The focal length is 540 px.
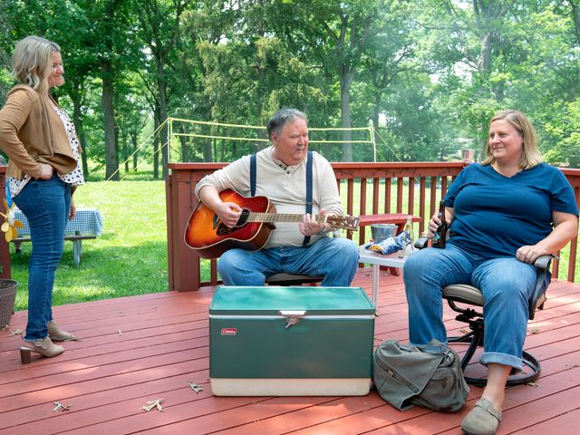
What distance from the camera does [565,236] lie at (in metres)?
2.23

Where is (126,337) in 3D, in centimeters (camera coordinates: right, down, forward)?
(-86, 63, 288)

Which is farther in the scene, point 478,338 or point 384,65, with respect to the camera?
point 384,65

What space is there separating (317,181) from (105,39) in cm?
1714

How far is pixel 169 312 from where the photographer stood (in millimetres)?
3316

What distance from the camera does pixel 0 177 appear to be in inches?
127

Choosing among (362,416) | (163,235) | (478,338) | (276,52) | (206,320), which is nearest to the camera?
(362,416)

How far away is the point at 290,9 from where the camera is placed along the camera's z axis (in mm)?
17646

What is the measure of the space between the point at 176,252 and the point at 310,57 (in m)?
16.8

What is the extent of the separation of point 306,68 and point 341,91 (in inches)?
127

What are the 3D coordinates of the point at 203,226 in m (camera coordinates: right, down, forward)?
(-0.45, 0.04, 2.81)

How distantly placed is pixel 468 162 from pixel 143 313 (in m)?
2.55

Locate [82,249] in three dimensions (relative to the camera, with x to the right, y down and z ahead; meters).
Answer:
(-2.47, 0.38, 6.51)

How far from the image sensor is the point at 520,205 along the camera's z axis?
7.65ft

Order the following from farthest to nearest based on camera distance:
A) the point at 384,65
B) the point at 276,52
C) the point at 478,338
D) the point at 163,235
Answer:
1. the point at 384,65
2. the point at 276,52
3. the point at 163,235
4. the point at 478,338

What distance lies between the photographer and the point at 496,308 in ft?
6.71

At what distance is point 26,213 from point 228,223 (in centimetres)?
90

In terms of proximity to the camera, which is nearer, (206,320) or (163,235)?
(206,320)

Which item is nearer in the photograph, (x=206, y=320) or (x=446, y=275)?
(x=446, y=275)

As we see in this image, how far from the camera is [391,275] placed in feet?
14.1

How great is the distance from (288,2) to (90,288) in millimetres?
15147

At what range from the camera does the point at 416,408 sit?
209 cm

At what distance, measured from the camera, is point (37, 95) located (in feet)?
7.69
